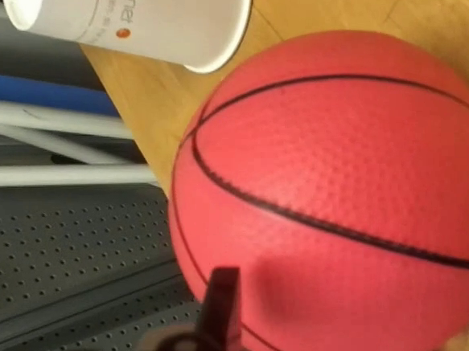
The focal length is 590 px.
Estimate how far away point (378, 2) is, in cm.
26.4
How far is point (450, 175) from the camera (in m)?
0.164
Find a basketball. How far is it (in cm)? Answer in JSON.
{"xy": [351, 187], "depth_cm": 15.7}
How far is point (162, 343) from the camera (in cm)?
11.6
